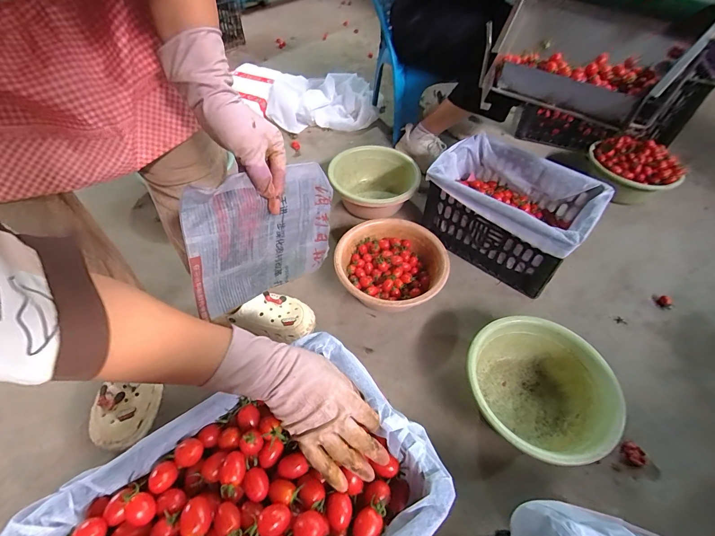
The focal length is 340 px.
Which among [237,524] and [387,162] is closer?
[237,524]

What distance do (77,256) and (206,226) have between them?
5.61 inches

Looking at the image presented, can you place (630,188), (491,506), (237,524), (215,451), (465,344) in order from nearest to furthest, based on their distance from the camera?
(237,524) → (215,451) → (491,506) → (465,344) → (630,188)

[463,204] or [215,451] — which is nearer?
[215,451]

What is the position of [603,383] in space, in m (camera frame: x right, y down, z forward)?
(0.460, 0.216, 0.637)

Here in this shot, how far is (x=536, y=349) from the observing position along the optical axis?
730 mm

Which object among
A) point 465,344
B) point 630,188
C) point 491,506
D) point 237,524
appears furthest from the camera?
point 630,188

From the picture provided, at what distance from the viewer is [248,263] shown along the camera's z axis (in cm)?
46.4

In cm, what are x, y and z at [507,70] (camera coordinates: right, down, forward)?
(38.1, -50.2, 86.6)

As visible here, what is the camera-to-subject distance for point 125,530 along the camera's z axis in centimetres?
33.5

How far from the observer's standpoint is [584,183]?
32.27 inches

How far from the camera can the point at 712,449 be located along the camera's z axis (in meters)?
0.656

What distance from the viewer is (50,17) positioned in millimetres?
345

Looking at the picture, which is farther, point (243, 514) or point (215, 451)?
point (215, 451)

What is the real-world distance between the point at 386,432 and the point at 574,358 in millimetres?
486

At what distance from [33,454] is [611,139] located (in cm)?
173.3

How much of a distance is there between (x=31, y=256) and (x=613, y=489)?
0.865 metres

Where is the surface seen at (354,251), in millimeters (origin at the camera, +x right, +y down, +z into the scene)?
(-9, -42, 870)

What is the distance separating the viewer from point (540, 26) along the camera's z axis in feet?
3.046

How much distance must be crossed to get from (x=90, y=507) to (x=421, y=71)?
1314 mm

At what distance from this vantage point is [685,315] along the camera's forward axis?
2.786 feet

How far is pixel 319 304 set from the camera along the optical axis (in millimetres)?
850

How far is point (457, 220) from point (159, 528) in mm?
825
